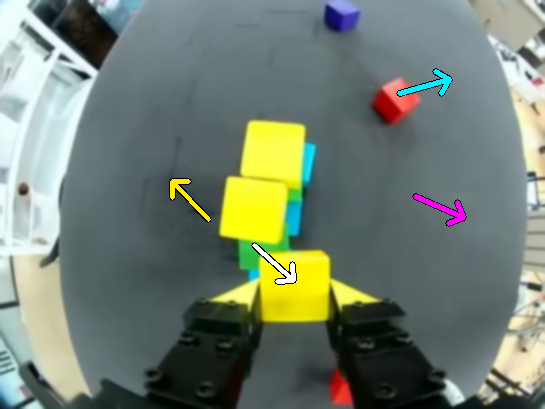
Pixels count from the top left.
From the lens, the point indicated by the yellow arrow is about 21.4 cm away.
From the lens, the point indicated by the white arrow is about 9.8 cm away.
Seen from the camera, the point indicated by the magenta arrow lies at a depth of 18.0 cm.
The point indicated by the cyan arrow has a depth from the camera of 19.1 cm.
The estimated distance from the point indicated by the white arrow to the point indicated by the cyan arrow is 30.7 cm.
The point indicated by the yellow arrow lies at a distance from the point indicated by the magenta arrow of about 31.1 cm.
